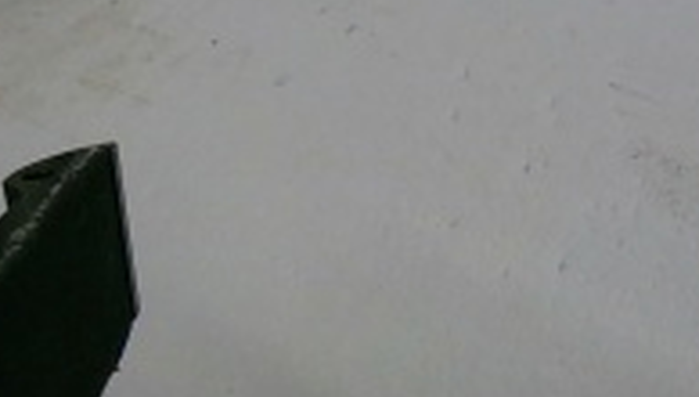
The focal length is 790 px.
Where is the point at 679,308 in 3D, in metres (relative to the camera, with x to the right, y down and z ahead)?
(0.075, 0.025, 0.176)

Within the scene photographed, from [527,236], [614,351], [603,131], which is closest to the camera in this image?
[614,351]

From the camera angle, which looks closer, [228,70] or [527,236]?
[527,236]

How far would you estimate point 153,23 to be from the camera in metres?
0.27

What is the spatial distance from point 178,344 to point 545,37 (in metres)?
0.15

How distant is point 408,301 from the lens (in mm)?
183

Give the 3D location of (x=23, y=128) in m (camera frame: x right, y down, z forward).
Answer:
(-0.097, -0.021, 0.235)

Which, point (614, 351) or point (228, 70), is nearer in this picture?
point (614, 351)

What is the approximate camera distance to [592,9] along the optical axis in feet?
0.83

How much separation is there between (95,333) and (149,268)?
0.322 ft

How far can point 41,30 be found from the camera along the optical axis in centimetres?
26.7

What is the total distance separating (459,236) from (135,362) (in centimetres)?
8.3

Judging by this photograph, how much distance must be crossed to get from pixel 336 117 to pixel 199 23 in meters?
0.07

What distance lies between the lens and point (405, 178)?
0.21 metres

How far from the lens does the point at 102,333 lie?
10.1cm

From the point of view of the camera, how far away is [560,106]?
223 millimetres

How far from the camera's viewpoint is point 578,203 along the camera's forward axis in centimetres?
19.9

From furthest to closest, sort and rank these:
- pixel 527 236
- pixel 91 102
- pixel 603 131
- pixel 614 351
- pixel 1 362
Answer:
pixel 91 102 > pixel 603 131 > pixel 527 236 > pixel 614 351 > pixel 1 362

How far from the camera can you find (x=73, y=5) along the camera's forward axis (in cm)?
27.7

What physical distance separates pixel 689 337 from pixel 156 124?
15.4 cm

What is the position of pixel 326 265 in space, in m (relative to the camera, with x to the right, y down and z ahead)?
(-0.006, 0.016, 0.192)

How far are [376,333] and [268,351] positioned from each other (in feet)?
0.08

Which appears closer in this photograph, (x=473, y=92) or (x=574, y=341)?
(x=574, y=341)
